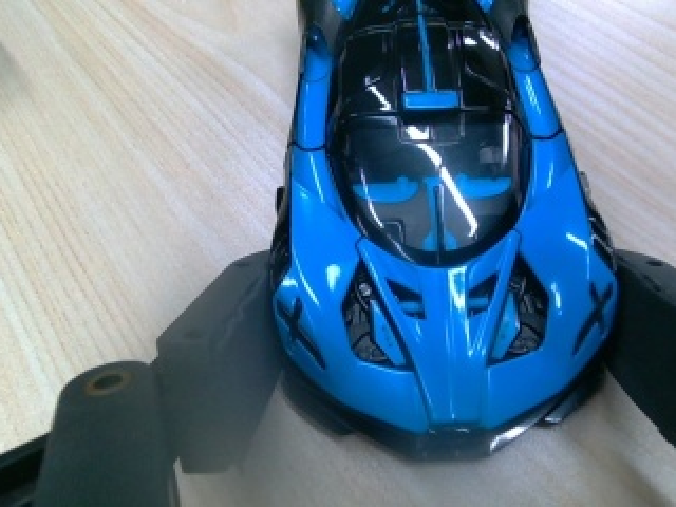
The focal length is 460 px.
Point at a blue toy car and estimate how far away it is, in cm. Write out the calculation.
Location: (442, 279)
Edge pixels: (277, 228), (605, 228)
Span in pixels = 605 - 277 = 328 px
True span: about 5.8 cm
Depth = focal length * true span / span in pixels = 460 * 5.8 / 328 = 8.1 cm
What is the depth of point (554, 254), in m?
0.078
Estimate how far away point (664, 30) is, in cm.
16.0
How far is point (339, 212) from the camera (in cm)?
8.1
